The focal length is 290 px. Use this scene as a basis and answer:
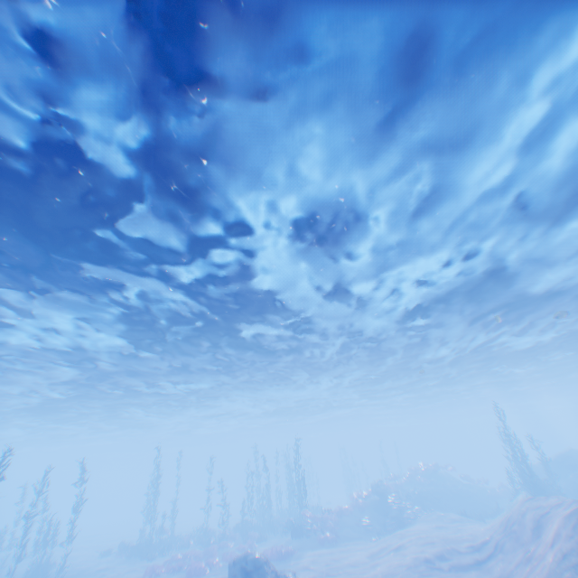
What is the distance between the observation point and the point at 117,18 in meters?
5.29

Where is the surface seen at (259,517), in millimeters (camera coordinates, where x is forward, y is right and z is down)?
(34344, -3488, 27207)

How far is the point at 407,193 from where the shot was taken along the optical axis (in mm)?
9414

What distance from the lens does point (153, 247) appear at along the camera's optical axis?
10562 mm

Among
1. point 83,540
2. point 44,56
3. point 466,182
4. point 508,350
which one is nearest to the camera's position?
point 44,56

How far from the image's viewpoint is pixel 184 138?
726cm

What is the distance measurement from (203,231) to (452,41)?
8.19 meters

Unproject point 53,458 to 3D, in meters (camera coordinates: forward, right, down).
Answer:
(74.38, -60.55, 43.58)

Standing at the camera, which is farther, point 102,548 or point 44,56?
point 102,548

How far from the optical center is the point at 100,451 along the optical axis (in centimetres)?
6919

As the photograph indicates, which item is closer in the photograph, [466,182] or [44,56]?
[44,56]

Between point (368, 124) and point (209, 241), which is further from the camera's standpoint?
point (209, 241)

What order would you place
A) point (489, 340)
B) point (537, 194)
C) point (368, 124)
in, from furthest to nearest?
point (489, 340)
point (537, 194)
point (368, 124)

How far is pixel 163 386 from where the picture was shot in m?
26.2

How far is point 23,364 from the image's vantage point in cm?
1895

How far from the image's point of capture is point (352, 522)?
2570 cm

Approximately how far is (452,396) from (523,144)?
4586cm

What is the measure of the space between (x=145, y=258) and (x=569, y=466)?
142ft

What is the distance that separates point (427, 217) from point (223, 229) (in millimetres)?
7315

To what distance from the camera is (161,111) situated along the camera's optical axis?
6.68 meters

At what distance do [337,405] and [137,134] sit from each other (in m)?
42.7

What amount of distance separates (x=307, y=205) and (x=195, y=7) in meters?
5.36

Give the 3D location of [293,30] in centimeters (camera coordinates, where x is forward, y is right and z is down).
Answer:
(564, 10, -505)
